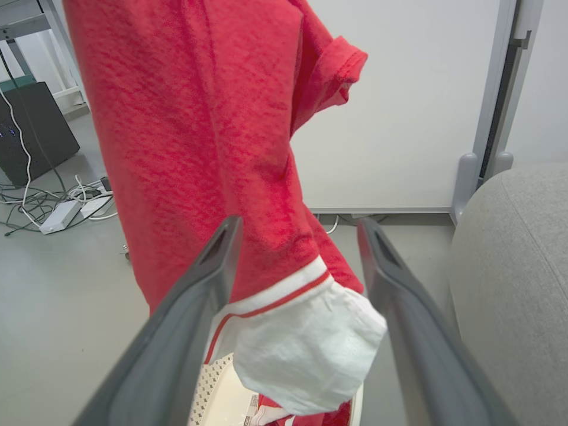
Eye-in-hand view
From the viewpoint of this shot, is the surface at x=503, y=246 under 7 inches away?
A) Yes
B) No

B

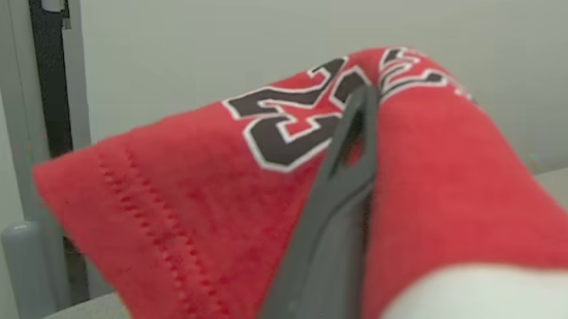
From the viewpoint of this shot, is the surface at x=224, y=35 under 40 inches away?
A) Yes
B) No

A

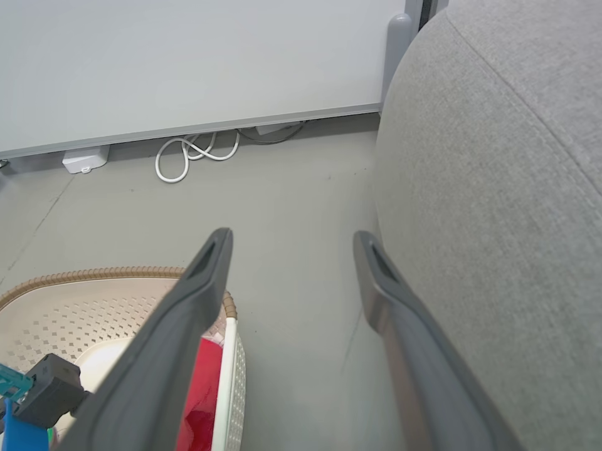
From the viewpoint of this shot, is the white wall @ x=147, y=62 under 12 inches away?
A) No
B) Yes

A

